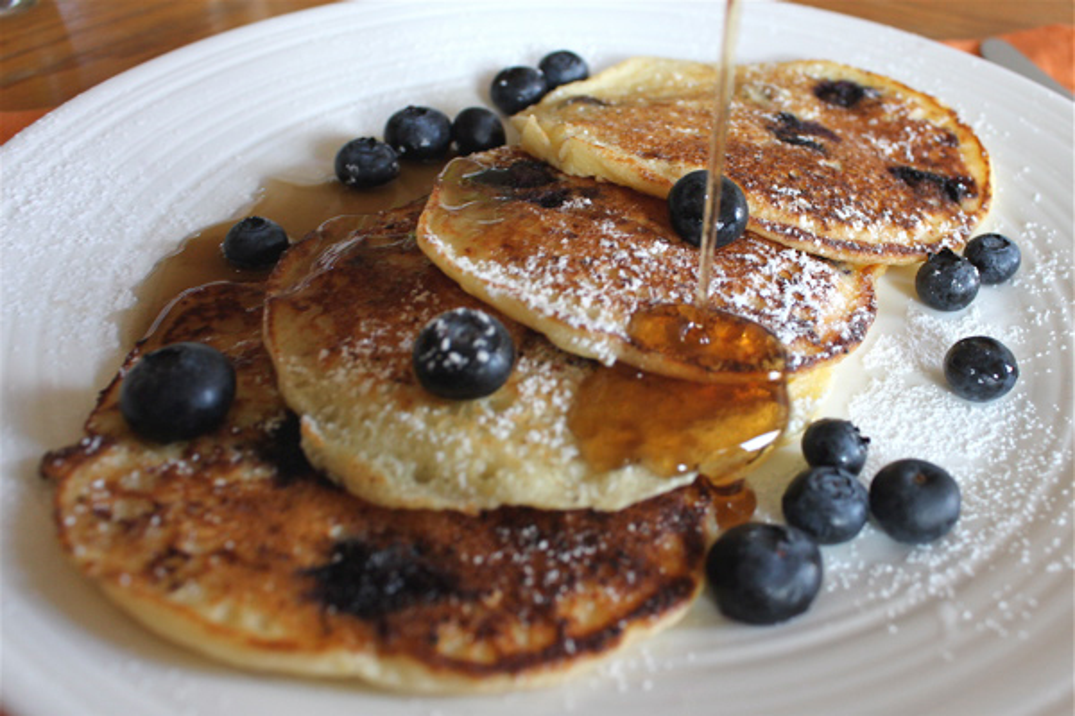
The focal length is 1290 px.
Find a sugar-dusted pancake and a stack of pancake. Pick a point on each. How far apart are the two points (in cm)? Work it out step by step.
Sugar-dusted pancake: at (348, 552), depth ≈ 17.3 cm
Stack of pancake: at (516, 466), depth ≈ 18.0 cm
Difference across the image ≈ 2.5 cm
Depth difference = 18.0 − 17.3 = 0.7 cm
Total distance = √(difference across the image² + depth difference²) = √(2.5² + 0.7²) = 2.6 cm
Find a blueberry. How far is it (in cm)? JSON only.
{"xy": [764, 573], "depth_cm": 17.4}
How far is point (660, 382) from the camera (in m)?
0.194
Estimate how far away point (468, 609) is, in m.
0.168
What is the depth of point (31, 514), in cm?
17.9
